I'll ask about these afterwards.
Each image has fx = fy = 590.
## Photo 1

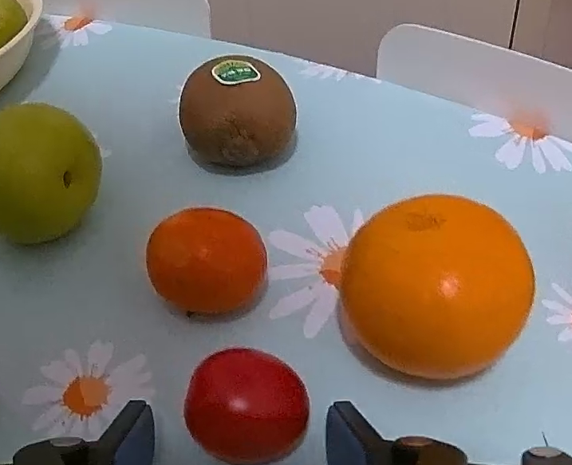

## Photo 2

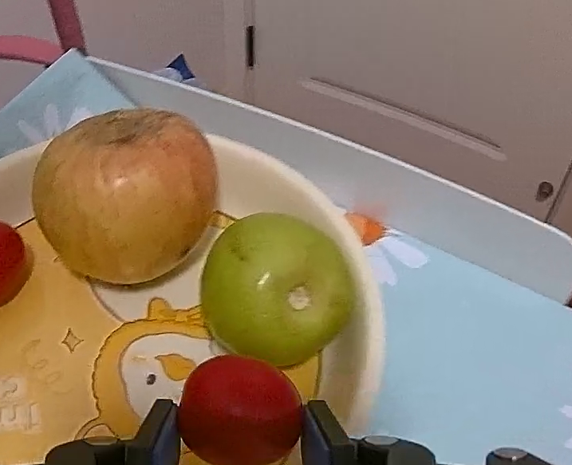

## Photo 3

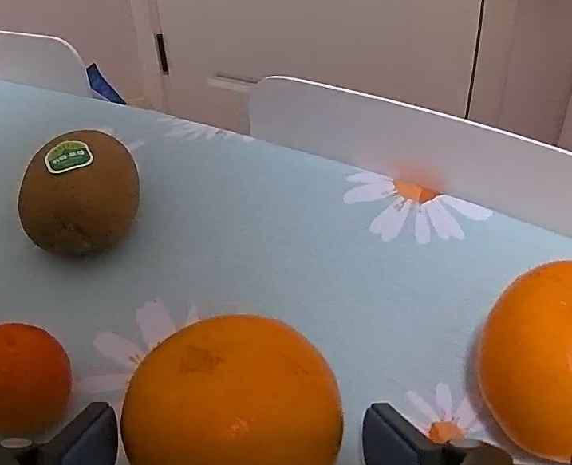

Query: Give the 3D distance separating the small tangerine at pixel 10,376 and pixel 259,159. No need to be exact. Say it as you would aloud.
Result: fifteen centimetres
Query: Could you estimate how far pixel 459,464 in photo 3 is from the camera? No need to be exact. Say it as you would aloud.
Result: nine centimetres
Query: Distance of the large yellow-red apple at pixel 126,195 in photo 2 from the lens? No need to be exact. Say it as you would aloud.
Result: twenty centimetres
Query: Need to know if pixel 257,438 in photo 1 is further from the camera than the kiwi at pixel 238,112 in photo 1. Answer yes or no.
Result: no
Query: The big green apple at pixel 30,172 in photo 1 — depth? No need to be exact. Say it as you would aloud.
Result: nineteen centimetres
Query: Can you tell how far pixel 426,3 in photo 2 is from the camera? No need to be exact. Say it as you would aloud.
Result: one hundred seven centimetres
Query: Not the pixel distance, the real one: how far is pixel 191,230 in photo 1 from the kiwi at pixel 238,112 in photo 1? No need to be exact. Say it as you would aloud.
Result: seven centimetres
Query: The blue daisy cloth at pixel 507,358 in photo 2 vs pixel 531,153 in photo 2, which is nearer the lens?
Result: the blue daisy cloth at pixel 507,358 in photo 2
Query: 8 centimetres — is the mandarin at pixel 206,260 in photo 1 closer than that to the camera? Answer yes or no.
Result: no
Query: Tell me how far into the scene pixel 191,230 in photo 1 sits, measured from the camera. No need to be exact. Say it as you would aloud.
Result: eighteen centimetres
